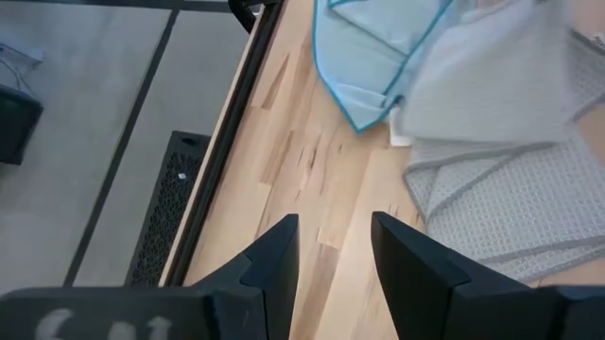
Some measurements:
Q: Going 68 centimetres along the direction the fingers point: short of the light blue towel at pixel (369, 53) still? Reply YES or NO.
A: NO
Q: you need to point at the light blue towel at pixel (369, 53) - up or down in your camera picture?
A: up
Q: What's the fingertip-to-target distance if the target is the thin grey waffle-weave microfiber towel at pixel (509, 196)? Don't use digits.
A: thirty-four centimetres
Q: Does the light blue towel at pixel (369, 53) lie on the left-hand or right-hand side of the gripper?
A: right
